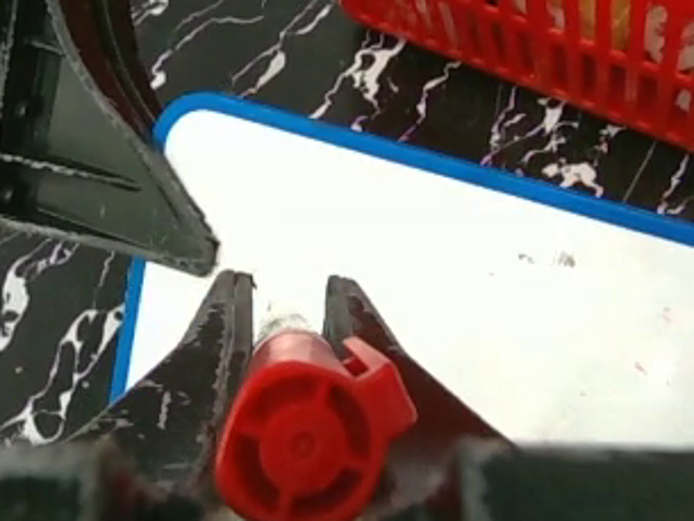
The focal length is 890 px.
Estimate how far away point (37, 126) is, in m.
0.298
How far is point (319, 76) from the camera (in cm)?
50.6
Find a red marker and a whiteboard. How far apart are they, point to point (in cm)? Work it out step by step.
Red marker: at (315, 417), depth ≈ 7.8 cm
Whiteboard: at (583, 319), depth ≈ 26.1 cm
Gap in the image plane ≈ 8.3 cm
Depth gap = 26.1 - 7.8 = 18.3 cm
Distance = √(gap in the image plane² + depth gap²) = √(8.3² + 18.3²) = 20.1 cm
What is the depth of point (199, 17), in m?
0.550
